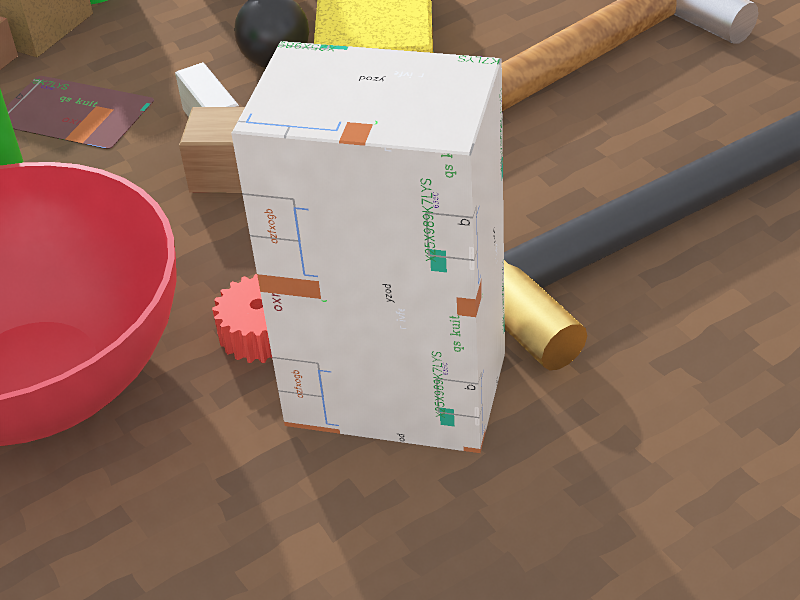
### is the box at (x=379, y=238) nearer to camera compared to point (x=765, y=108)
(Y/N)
Y

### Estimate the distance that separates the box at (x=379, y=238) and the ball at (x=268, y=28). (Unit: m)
0.321

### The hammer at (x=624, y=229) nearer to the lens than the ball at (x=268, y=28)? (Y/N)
Y

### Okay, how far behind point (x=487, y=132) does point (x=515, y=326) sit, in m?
0.118

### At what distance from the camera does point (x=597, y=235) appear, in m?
0.672

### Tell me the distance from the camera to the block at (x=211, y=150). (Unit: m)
0.729

